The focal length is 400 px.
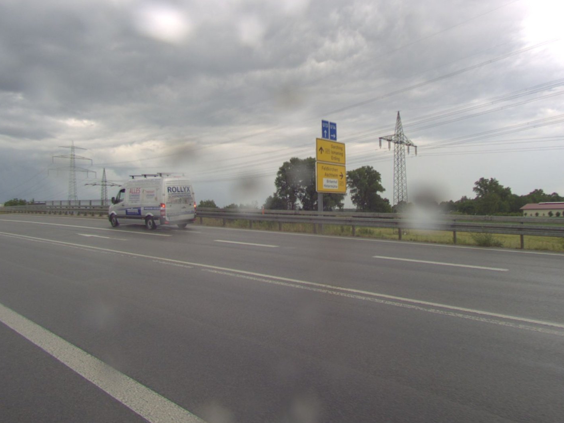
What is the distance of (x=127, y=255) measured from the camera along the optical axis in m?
11.1

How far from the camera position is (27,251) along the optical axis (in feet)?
42.1

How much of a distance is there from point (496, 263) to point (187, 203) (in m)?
12.5

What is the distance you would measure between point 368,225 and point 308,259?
6.18 metres

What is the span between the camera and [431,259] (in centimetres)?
966

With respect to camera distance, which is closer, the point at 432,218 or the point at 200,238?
the point at 432,218

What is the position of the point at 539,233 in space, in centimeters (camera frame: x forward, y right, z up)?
(1166, 749, -63)

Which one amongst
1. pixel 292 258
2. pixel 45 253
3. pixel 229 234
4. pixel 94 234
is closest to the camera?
pixel 292 258

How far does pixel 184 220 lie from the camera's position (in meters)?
17.4

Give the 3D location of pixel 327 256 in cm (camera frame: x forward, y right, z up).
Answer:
(1026, 117, -111)

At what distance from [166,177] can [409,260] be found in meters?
12.6

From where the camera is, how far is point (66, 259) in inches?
416

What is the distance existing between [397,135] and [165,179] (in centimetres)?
6698

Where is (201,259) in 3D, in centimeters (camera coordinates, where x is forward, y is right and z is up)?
(1031, -206, -118)

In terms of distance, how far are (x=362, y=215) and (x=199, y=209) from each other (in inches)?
284

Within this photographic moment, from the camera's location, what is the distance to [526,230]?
11.9m

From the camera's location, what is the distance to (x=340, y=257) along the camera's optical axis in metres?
10.3

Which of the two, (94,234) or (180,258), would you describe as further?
(94,234)

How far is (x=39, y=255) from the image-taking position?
11566mm

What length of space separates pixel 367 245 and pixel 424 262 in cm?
357

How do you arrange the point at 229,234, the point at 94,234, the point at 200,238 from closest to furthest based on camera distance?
the point at 200,238 → the point at 229,234 → the point at 94,234

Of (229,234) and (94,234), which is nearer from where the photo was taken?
(229,234)

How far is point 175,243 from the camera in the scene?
46.4 ft
